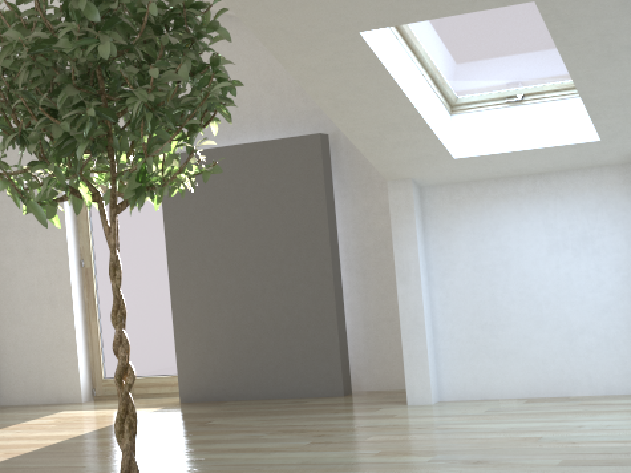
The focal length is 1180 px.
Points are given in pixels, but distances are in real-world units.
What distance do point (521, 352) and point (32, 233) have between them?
5229mm

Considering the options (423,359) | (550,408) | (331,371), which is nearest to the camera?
(550,408)

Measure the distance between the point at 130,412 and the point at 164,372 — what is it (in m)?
8.37

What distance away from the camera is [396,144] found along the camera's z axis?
8.42 meters

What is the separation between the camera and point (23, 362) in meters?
11.7

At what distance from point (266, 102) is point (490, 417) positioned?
3909mm

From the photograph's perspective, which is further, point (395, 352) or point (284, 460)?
point (395, 352)

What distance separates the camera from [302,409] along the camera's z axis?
9.29 m

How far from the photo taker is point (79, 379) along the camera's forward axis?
1141 cm

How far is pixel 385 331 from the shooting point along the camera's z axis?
33.3ft

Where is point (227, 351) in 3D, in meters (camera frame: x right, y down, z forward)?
(-0.78, 1.02, 10.40)

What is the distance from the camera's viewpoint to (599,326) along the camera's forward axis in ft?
28.2

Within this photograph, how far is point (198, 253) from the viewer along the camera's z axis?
10.5 metres

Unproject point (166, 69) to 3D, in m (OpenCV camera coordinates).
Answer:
(-0.34, -0.38, 2.73)

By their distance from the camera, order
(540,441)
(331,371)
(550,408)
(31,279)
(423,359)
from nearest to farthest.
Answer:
(540,441) < (550,408) < (423,359) < (331,371) < (31,279)

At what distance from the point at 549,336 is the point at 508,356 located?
1.14 feet

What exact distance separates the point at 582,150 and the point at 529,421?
78.7 inches

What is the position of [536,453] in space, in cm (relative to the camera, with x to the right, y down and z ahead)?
(120, 119, 644)

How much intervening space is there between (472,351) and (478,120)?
1766 millimetres

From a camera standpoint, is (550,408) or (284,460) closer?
(284,460)

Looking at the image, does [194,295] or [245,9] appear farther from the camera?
[194,295]

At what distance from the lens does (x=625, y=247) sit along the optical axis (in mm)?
8504

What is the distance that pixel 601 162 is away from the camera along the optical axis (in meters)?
8.50
